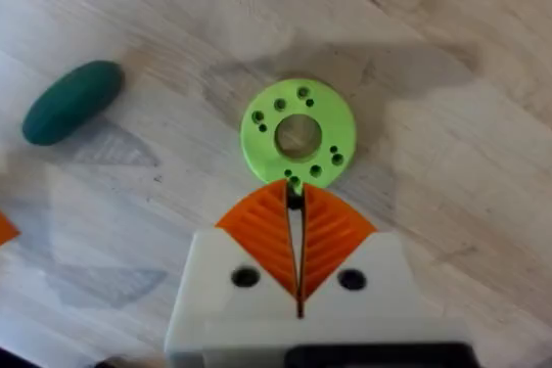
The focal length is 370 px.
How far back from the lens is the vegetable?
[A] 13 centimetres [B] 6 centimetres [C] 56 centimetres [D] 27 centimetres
[D]
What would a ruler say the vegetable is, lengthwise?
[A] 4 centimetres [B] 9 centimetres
[B]
